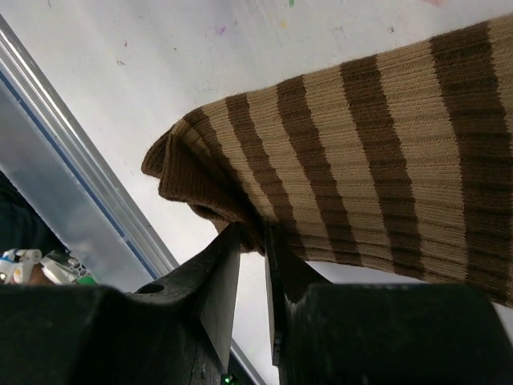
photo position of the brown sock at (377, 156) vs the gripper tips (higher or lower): higher
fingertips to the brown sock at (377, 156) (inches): 2.9
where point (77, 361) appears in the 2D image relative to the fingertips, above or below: below
